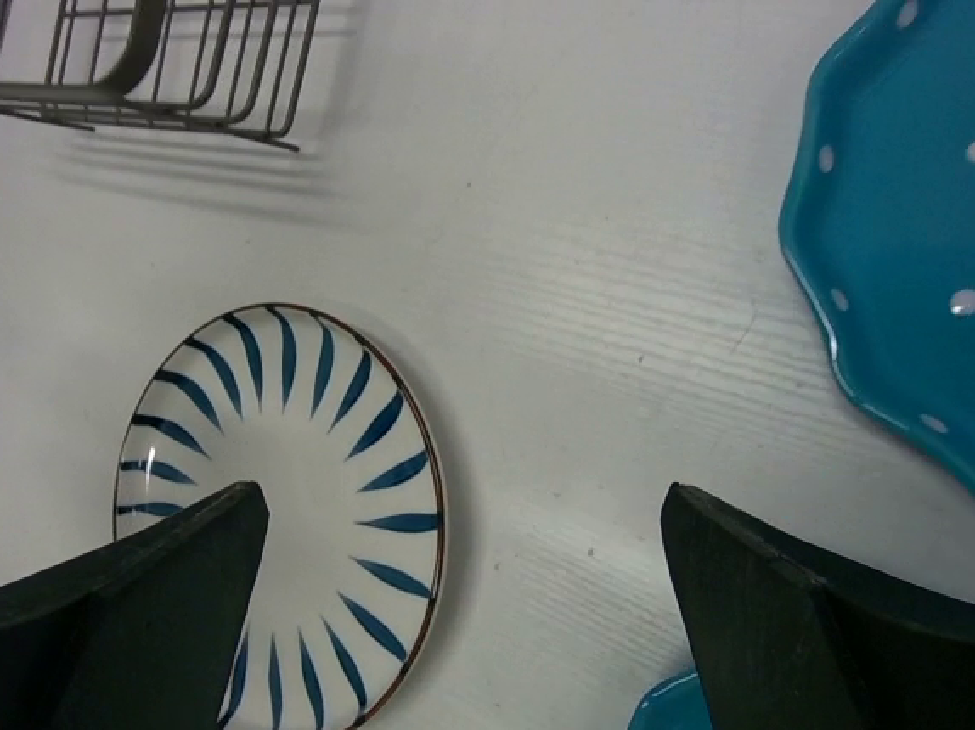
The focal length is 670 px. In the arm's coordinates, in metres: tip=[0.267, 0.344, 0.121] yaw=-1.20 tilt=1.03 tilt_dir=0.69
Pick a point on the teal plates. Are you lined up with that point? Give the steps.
Teal plates: pixel (923, 240)
Where the gripper would land if it went straight down: (608, 485)
Error right in the picture: about 0.100 m
Error up in the picture: about 0.074 m
Picture right, in the arm's axes = (cos(yaw), sin(yaw)) = (cos(-1.20), sin(-1.20)) = (0.362, -0.932)
Picture up, in the arm's axes = (-sin(yaw), cos(yaw)) = (0.932, 0.362)
Move = error right * picture right + error up * picture up = 0.100 * (0.362, -0.932) + 0.074 * (0.932, 0.362) = (0.105, -0.066) m
New position = tip + move = (0.267, 0.344) + (0.105, -0.066) = (0.372, 0.278) m
Distance to move = sqrt(0.105^2 + (-0.066)^2) = 0.124 m
Lined up (within 0.02 m)? 0.124 >= 0.02, so no
